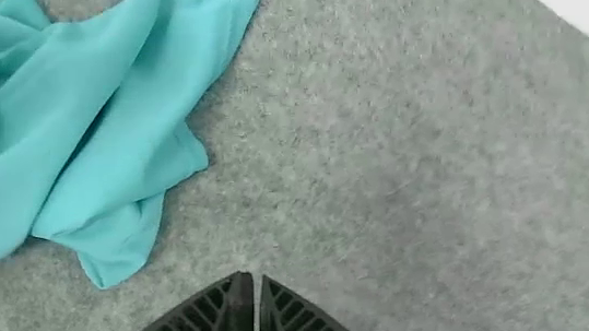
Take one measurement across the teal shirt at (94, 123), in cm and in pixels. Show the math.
Physical span ~ 15.8 cm
Edges: (94, 16), (94, 284)
Span in pixels = 284 - 16 = 268 px
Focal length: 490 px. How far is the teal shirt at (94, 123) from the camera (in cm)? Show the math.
Depth = focal length * physical span / span in pixels = 490 * 15.8 / 268 = 28.9 cm
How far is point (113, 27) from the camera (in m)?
0.29
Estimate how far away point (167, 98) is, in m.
0.30
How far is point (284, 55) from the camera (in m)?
0.33
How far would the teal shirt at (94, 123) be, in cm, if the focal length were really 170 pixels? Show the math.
Depth = focal length * physical span / span in pixels = 170 * 15.8 / 268 = 10.0 cm
